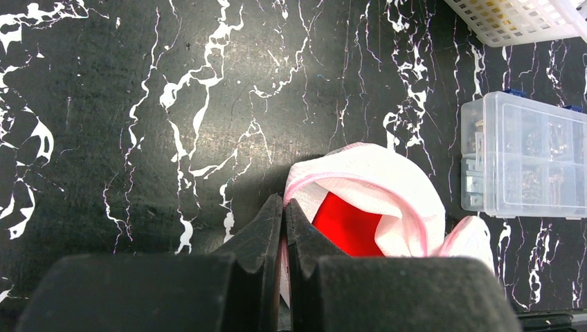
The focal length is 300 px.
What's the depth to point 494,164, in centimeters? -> 31.5 cm
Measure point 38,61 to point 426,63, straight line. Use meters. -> 0.361 m
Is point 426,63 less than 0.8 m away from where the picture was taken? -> yes
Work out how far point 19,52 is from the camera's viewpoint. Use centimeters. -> 19.9 cm
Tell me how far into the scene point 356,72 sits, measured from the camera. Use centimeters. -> 30.2 cm
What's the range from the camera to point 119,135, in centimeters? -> 21.8 cm
